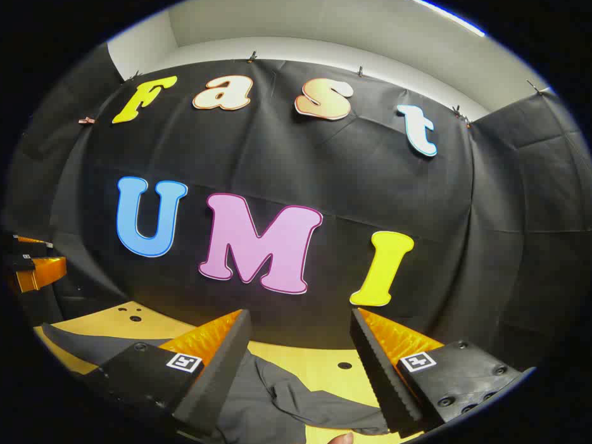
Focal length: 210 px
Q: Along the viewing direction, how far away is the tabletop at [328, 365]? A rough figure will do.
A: ~0.57 metres
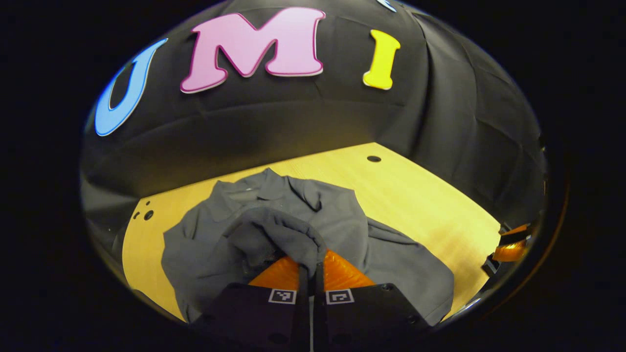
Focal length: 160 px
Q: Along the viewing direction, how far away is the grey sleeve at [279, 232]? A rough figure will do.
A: ~0.14 metres
